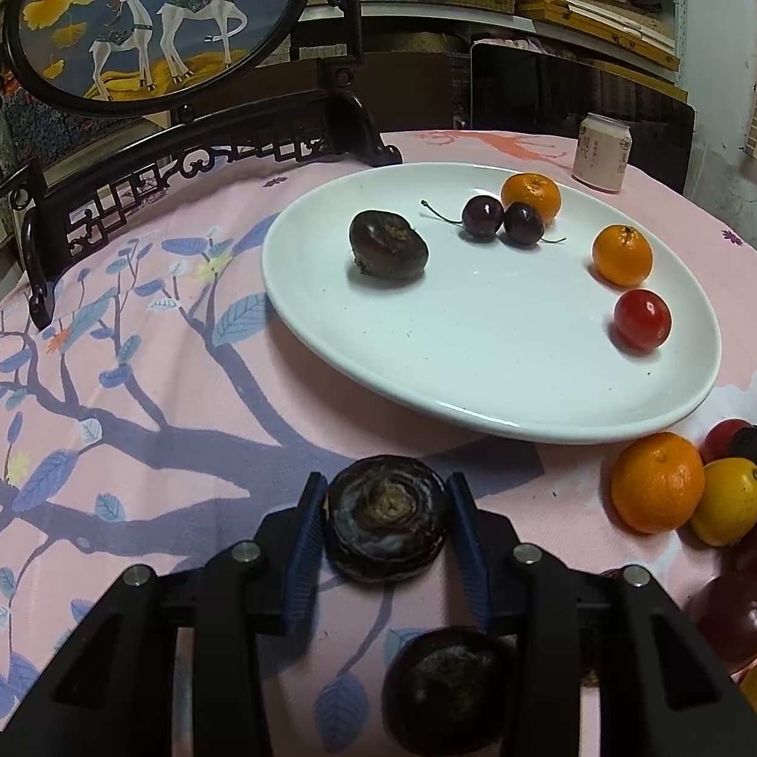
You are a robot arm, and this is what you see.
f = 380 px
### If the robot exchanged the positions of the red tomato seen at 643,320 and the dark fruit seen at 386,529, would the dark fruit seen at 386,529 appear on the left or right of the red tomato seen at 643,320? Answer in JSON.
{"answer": "right"}

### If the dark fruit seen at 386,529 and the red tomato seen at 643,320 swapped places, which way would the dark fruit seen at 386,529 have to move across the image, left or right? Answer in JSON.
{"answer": "right"}

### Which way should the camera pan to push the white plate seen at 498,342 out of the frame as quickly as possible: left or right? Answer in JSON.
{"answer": "left"}

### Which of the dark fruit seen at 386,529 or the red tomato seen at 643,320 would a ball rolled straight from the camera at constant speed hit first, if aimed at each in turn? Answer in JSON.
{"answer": "the dark fruit"}

